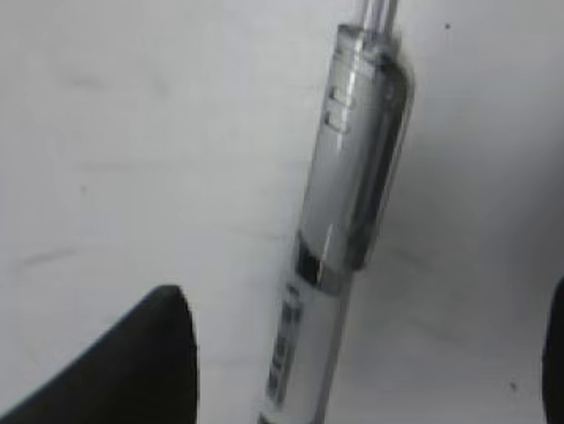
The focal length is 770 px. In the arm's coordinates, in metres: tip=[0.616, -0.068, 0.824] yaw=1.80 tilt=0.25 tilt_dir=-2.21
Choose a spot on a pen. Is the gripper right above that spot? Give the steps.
Pen: at (330, 290)
Where the gripper would land: (401, 254)
Gap right in the image ≈ -0.014 m
Gap up in the image ≈ -0.006 m
Image right, in the arm's axes = (cos(yaw), sin(yaw)) = (cos(1.80), sin(1.80)) = (-0.227, 0.974)
Image up, in the arm's axes = (-sin(yaw), cos(yaw)) = (-0.974, -0.227)
Move = gap right * image right + gap up * image up = -0.014 * (-0.227, 0.974) + (-0.006) * (-0.974, -0.227) = (0.009, -0.012) m
Target = tip + move = (0.616, -0.068) + (0.009, -0.012) = (0.625, -0.080) m
Distance to move = sqrt(0.009^2 + (-0.012)^2) = 0.015 m
Lined up (within 0.02 m)? 0.015 < 0.02, so yes
